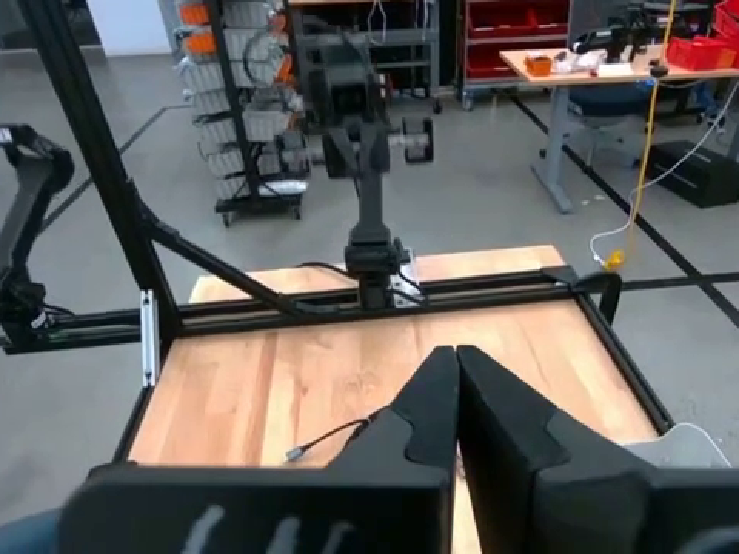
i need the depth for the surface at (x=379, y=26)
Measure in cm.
381.4 centimeters

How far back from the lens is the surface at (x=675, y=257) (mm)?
2247 millimeters

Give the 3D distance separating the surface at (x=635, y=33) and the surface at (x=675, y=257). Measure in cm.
114.5 centimeters

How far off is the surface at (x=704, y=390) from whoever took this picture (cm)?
161.8 centimeters

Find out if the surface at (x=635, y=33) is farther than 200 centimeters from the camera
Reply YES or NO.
YES

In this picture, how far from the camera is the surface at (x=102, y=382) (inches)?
77.9 inches

